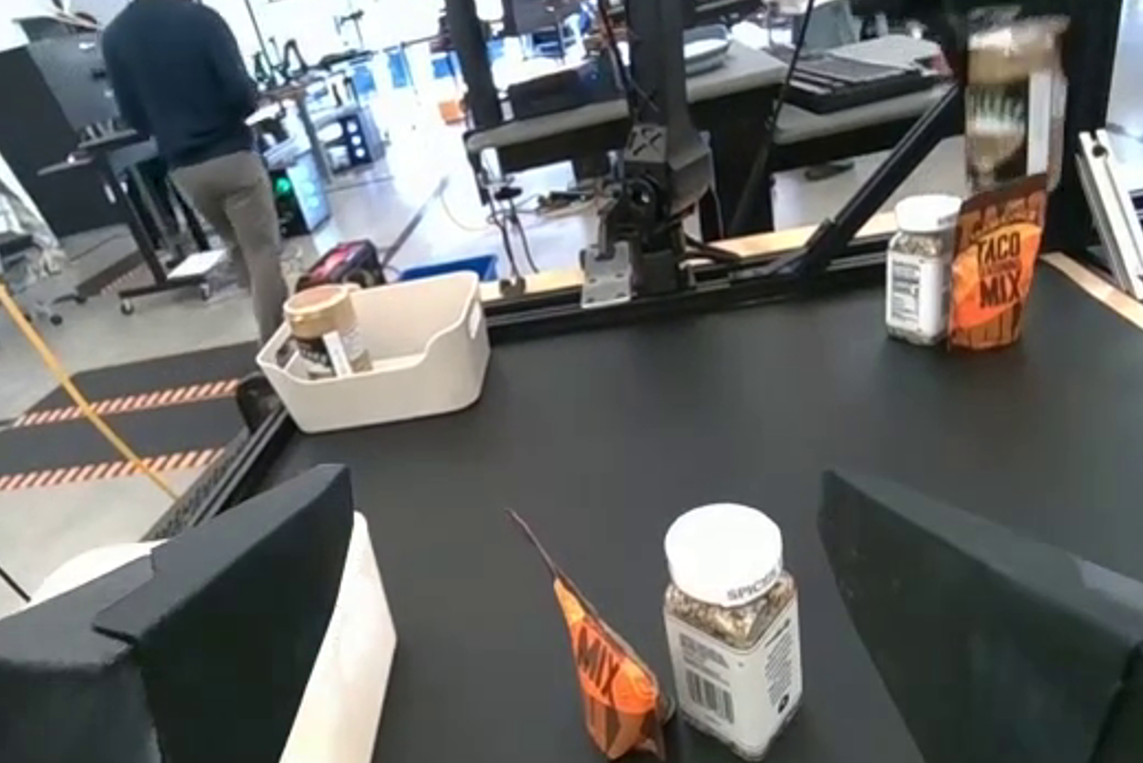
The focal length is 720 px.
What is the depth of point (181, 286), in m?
4.291
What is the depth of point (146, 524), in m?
2.115
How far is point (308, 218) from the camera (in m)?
4.549
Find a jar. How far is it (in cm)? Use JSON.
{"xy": [730, 594], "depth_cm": 26.4}
